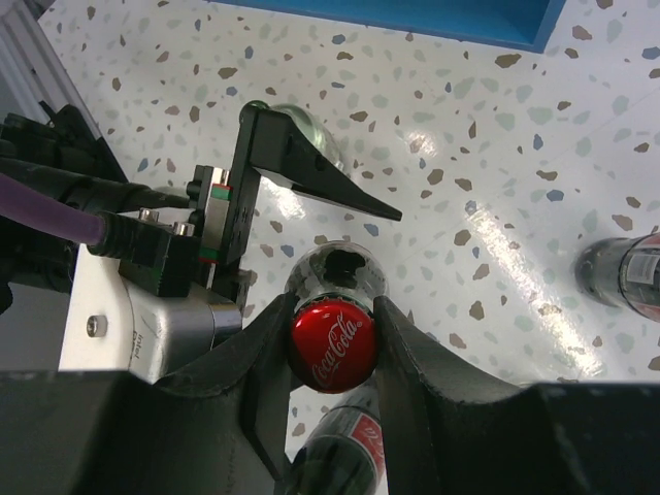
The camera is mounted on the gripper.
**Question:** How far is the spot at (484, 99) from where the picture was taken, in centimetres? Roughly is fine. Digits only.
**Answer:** 42

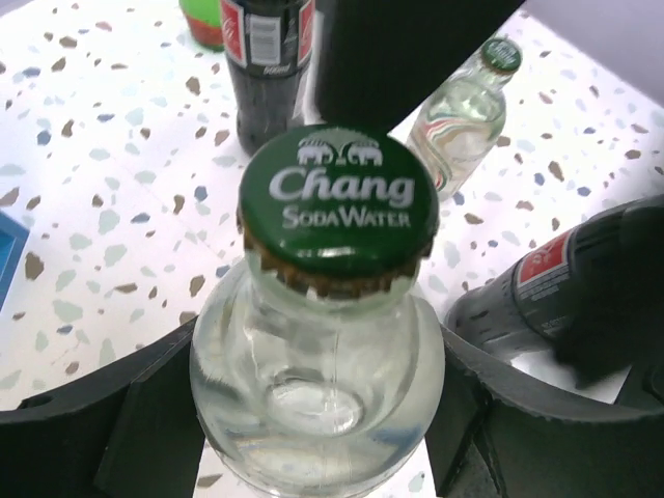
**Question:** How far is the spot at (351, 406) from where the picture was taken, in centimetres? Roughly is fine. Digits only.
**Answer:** 9

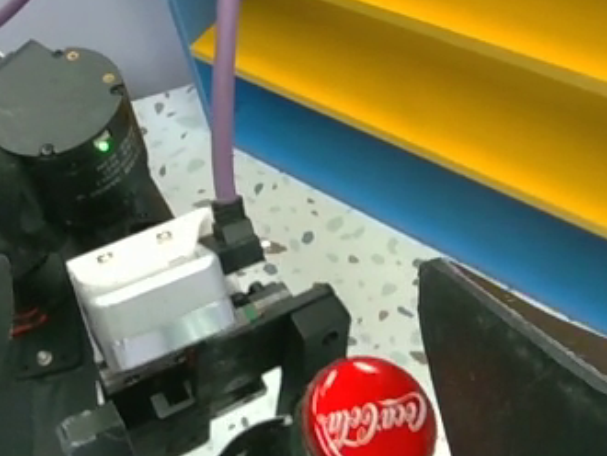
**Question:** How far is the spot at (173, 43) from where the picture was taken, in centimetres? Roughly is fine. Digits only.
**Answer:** 89

